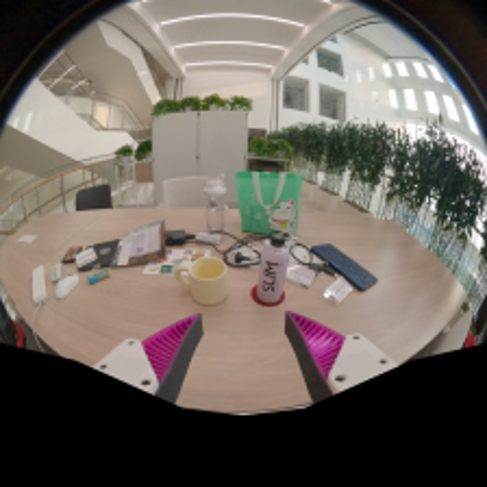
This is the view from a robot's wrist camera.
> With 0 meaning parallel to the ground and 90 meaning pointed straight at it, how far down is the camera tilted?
29 degrees.
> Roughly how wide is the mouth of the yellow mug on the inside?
8.6 cm.
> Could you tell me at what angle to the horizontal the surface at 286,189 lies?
87 degrees.
